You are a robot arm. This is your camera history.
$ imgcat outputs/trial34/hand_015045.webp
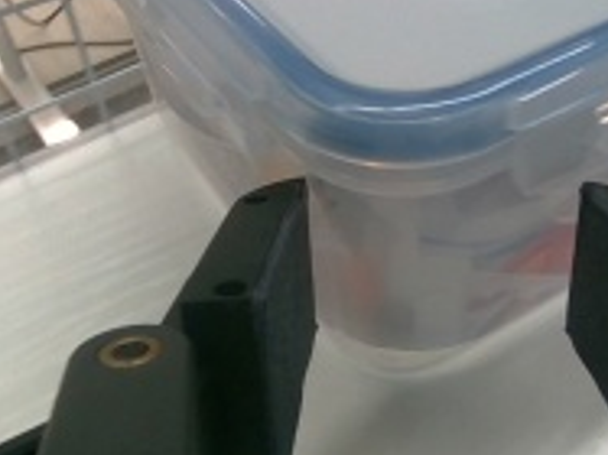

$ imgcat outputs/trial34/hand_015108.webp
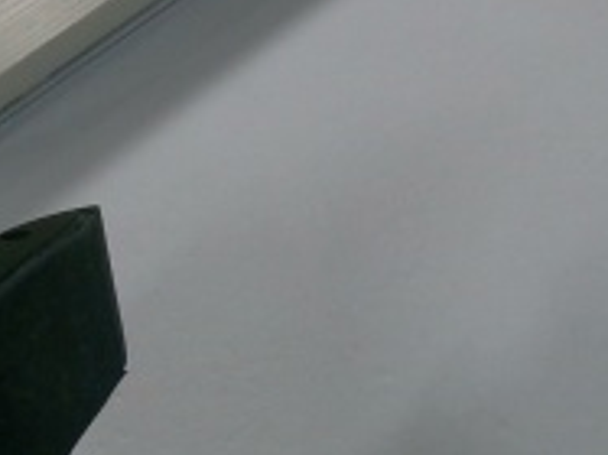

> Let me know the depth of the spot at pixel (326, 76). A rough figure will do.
0.21 meters
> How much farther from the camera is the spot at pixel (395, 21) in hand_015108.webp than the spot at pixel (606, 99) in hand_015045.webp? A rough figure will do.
0.12 meters
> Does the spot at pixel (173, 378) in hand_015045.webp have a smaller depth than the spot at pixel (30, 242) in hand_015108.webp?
yes
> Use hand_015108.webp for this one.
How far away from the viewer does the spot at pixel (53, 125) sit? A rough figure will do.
0.23 meters
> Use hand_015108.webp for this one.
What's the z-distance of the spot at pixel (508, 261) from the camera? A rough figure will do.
0.17 meters
